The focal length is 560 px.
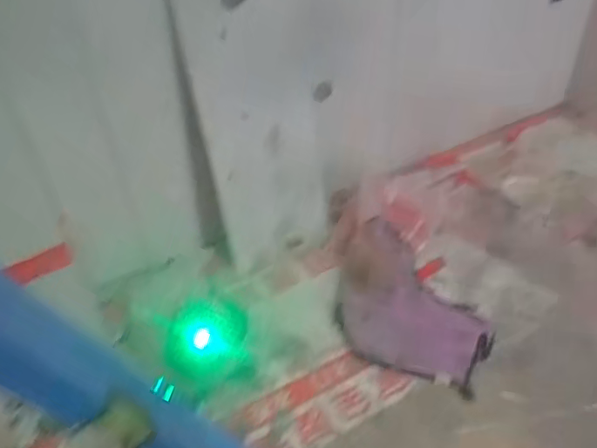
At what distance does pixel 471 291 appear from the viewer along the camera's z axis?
3.675 feet

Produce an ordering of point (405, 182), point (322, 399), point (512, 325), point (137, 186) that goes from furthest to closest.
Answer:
point (405, 182), point (137, 186), point (512, 325), point (322, 399)

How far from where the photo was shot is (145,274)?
1178 millimetres

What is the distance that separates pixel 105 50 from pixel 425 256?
77.4 cm

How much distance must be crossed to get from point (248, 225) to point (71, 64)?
1.465ft

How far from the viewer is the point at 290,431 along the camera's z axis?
0.907 meters

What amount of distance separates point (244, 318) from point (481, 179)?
64.5 centimetres

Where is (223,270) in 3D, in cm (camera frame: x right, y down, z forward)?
(-15.6, 9.7, 117.3)

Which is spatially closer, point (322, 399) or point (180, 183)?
point (322, 399)

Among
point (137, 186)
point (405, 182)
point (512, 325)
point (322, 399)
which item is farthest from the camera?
point (405, 182)

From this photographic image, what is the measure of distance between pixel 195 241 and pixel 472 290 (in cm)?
57.0

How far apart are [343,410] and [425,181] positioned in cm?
59.0

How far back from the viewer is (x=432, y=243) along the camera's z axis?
4.117ft

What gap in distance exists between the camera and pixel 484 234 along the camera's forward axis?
124.7 cm

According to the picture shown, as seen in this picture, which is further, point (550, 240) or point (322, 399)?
point (550, 240)

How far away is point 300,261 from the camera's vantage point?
122.6 centimetres

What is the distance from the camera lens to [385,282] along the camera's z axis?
111.7 centimetres

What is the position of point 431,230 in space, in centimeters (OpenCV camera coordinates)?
(29.7, 1.5, 125.4)

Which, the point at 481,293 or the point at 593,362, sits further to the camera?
the point at 481,293

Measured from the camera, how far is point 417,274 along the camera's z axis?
3.747 ft

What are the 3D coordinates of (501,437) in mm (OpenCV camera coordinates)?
(310, 326, 858)

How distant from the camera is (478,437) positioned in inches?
33.78

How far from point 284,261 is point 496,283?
436mm
